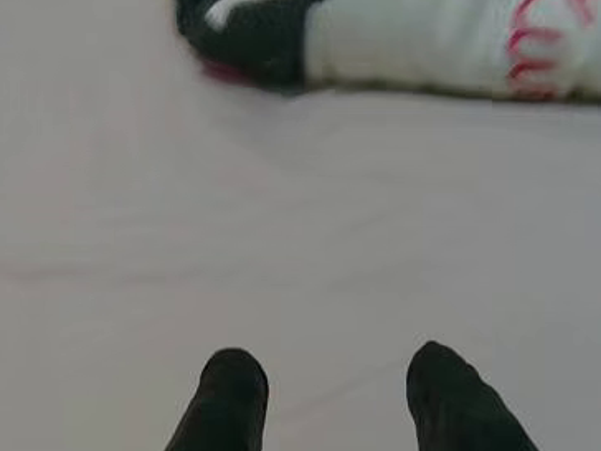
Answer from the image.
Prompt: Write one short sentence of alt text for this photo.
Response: Two dark gripper fingers reach over a pale sheet toward a white and black item with red markings.

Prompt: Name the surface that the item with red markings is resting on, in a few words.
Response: a pale, plain sheet

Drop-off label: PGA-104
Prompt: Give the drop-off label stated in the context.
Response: PGA-104

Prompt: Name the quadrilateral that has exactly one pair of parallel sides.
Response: a trapezoid (trapezium)

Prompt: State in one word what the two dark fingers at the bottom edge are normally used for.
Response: gripping

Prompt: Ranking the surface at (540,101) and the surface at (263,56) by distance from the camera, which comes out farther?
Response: surface at (263,56)

